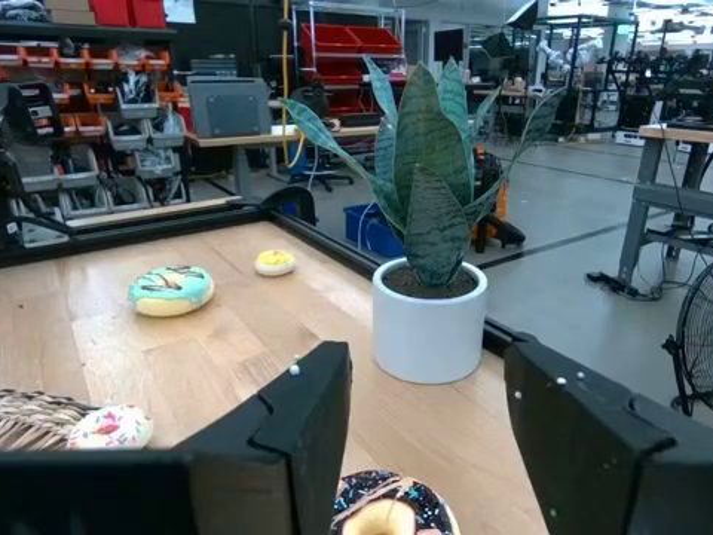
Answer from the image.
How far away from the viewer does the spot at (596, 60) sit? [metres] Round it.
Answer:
5.2
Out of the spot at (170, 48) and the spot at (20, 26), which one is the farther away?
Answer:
spot at (170, 48)
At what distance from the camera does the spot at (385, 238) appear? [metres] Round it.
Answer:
2.9
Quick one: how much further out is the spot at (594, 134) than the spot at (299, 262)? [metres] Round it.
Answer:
5.2
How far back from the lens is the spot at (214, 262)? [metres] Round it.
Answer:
0.6
